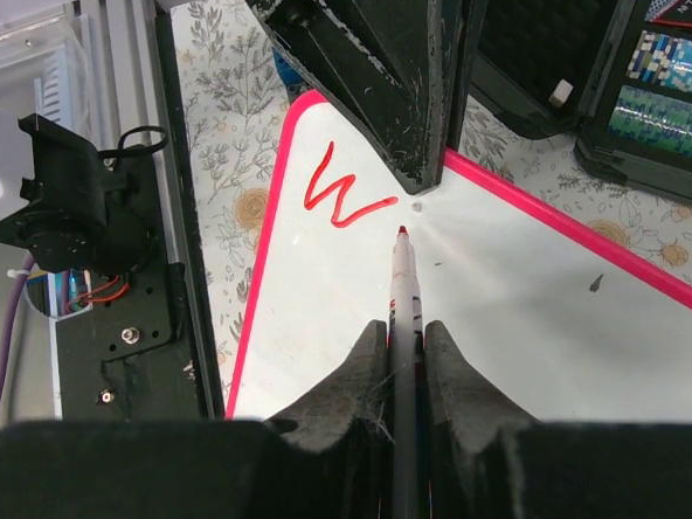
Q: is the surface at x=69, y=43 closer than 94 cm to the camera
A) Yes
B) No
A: A)
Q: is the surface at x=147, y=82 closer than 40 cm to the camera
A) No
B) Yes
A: A)
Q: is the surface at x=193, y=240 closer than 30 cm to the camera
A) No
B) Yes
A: A)
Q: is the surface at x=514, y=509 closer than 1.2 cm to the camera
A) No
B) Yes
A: A)
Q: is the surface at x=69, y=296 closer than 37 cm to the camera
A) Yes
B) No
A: B)
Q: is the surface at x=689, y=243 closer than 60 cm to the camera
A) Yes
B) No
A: A)
